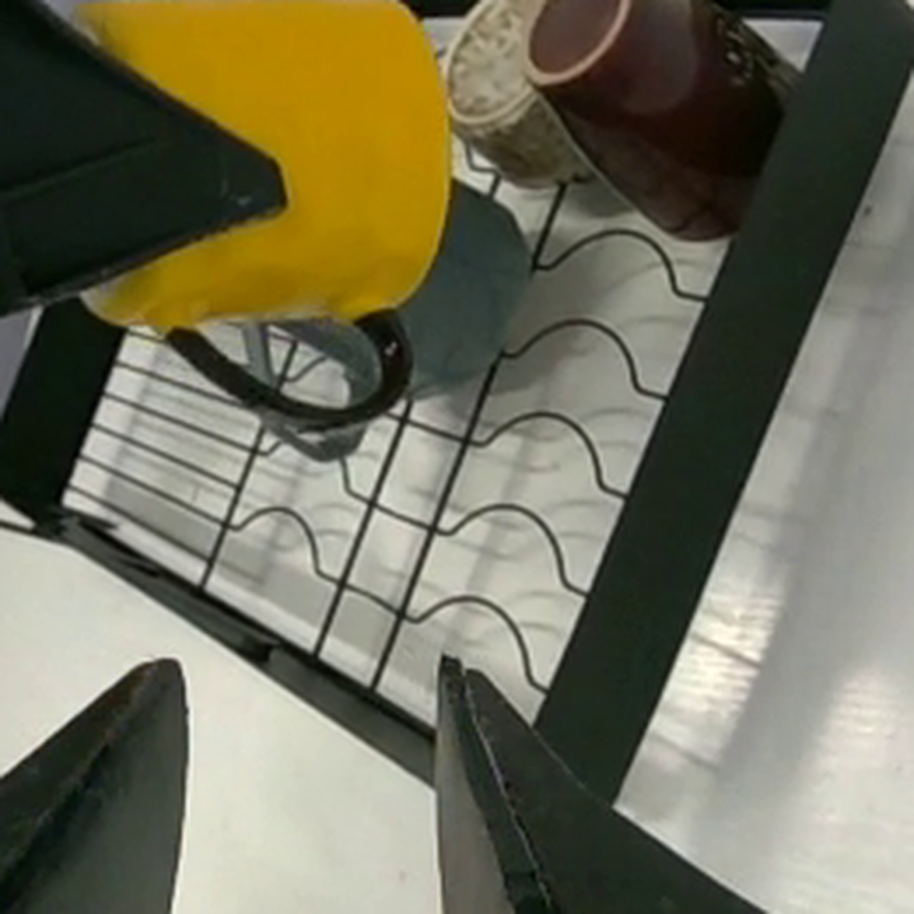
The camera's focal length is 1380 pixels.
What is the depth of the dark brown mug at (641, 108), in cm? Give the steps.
Actual size: about 6.0 cm
Edges: (603, 176), (704, 0)
Size in the image = sqrt((704 - 603)^2 + (176 - 0)^2) = 203 px
Depth = focal length * actual size / size in the image = 1380 * 6.0 / 203 = 40.8 cm
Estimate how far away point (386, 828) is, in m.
0.534
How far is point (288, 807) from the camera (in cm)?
57.9
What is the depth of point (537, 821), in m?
0.099
